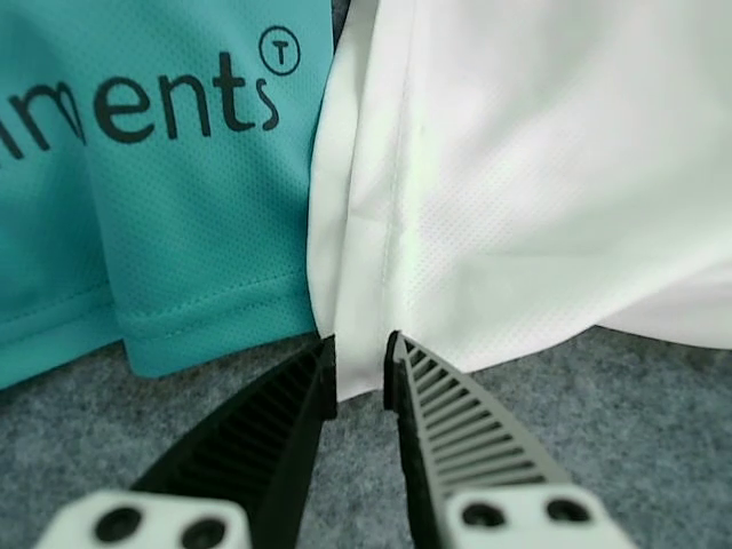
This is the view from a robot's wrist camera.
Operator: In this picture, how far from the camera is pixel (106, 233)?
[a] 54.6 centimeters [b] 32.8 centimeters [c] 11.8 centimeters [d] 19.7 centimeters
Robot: [c] 11.8 centimeters
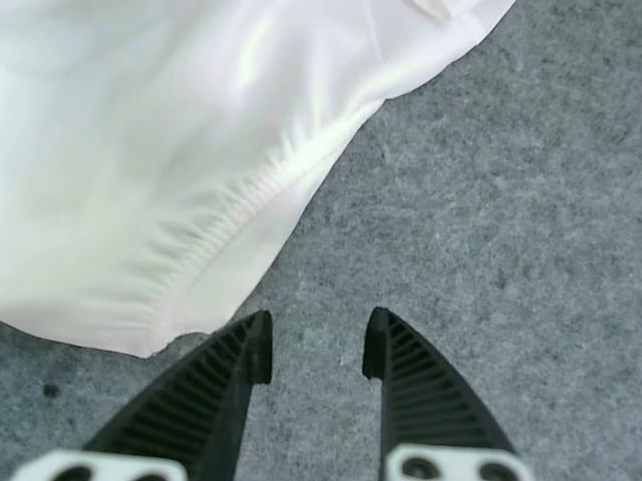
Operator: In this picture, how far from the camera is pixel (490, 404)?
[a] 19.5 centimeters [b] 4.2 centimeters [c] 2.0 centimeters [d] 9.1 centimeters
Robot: [a] 19.5 centimeters
